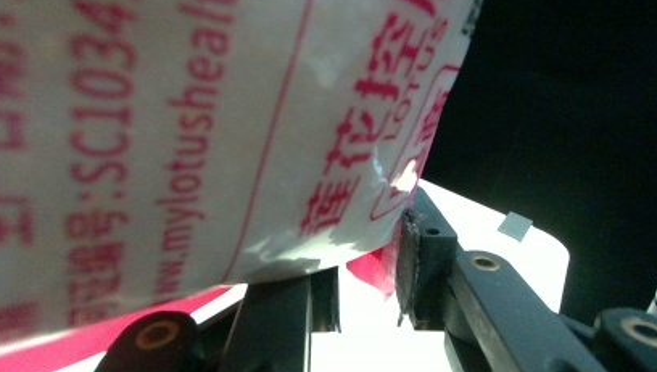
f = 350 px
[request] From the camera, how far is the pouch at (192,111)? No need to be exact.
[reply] 4 centimeters
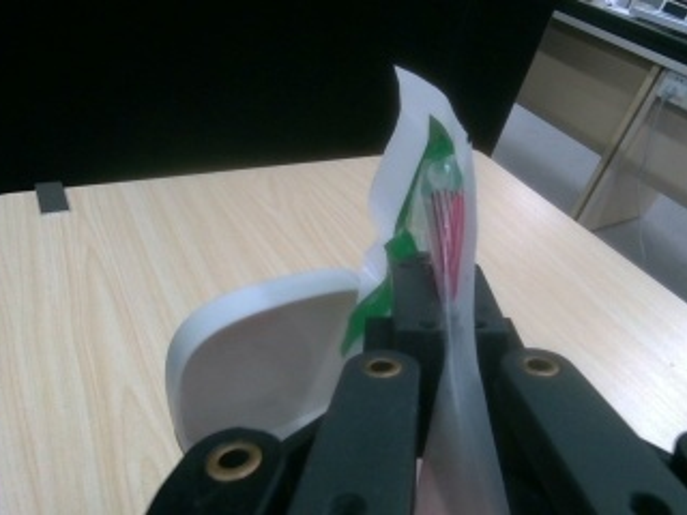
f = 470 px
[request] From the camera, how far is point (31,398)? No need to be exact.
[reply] 29 centimeters
